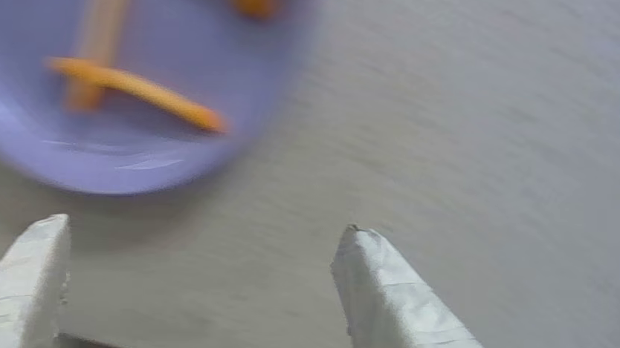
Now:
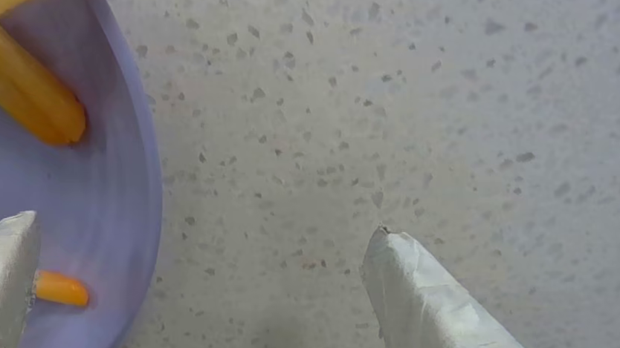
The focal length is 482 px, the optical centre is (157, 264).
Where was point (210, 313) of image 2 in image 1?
[288, 184]
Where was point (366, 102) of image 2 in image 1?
[438, 51]
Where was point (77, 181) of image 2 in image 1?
[248, 47]
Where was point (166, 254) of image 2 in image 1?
[277, 125]
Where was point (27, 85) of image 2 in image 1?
out of view
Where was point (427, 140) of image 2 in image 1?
[469, 89]
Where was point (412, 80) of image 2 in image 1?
[469, 44]
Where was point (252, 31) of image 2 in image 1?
out of view
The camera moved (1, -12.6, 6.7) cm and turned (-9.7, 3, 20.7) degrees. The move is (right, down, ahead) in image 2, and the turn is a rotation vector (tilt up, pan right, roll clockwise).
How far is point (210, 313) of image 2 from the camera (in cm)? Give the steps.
Same point in image 1: (288, 184)
Lens distortion: small
Without the rotation = (288, 184) rotated by (9.7, -3, -20.7) degrees = (215, 61)
Parallax in y = 61 - 313 = -252 px
Pixels from centre = 61 - 264 = -203 px
Depth = (focal length × move down - pixels from centre × move ahead) / parallax = (482 × (-12.6) - (-203) × 6.7) / (-252) = (-6073.2 - (-1360.1)) / (-252) = -4713.1 / (-252) = 18.7 cm
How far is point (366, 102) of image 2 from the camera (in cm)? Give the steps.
Same point in image 1: (438, 51)
Lens distortion: small
Without the rotation = (438, 51) rotated by (9.7, -3, -20.7) degrees = (320, -140)
Parallax in y = -140 - 102 = -242 px
Pixels from centre = -140 - 264 = -404 px
Depth = (focal length × move down - pixels from centre × move ahead) / parallax = (482 × (-12.6) - (-404) × 6.7) / (-242) = (-6073.2 - (-2706.8)) / (-242) = -3366.4 / (-242) = 13.9 cm
